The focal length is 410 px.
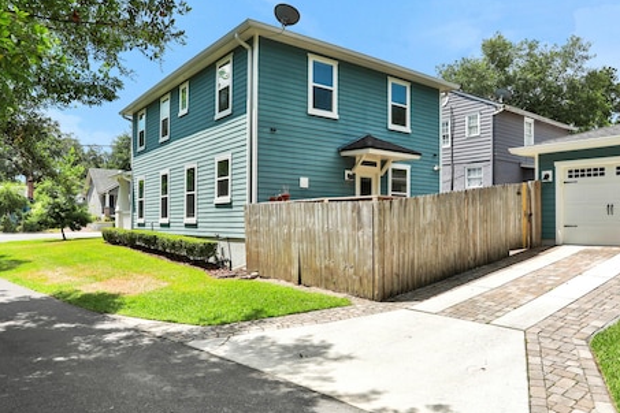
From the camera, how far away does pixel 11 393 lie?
392 cm

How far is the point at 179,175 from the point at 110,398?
12.3 metres

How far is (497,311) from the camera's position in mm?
6151

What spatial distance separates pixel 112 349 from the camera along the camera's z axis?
5.26 m

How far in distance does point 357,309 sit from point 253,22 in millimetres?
7722

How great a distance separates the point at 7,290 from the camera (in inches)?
390

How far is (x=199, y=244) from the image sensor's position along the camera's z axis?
36.8ft

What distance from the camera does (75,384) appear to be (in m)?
4.09

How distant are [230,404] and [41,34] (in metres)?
3.43

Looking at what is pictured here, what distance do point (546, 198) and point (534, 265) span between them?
136 inches

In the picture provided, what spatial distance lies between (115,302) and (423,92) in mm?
12047

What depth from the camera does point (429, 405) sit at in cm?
338

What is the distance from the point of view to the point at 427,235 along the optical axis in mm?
8158

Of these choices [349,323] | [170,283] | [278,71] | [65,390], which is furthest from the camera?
[278,71]

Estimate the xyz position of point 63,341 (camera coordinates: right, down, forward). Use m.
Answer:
(-3.26, 1.80, 5.71)

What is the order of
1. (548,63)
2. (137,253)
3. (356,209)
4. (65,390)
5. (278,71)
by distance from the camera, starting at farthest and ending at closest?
(548,63), (137,253), (278,71), (356,209), (65,390)

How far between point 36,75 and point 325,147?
23.4ft

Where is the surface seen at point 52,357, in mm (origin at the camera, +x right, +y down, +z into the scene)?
(-2989, 1773, 5007)

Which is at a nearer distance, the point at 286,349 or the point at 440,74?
the point at 286,349

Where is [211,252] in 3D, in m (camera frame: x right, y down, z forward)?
(-2.60, 1.23, 11.24)

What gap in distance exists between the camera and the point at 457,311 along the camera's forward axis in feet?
20.8

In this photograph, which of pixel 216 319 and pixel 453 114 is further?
pixel 453 114

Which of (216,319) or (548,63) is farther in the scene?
(548,63)
